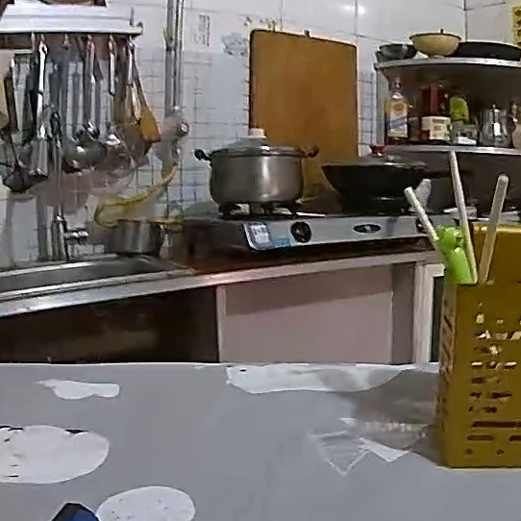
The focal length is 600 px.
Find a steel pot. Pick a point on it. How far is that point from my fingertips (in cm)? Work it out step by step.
Where the fingertips would meet: pixel (342, 497), depth ~ 13.1 cm
Steel pot: pixel (255, 170), depth ~ 143.0 cm
Forward = object depth - fingertip depth = 143.0 - 13.1 = 129.9 cm
Right of the fingertips ~ -21.9 cm
Down from the fingertips ~ -46.3 cm
Distance = sqrt(forward**2 + right**2 + down**2) = sqrt(129.9**2 + (-21.9)**2 + (-46.3)**2) = 139.6 cm
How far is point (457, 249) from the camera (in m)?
0.435
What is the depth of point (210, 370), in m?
0.570
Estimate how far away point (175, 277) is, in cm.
114.8
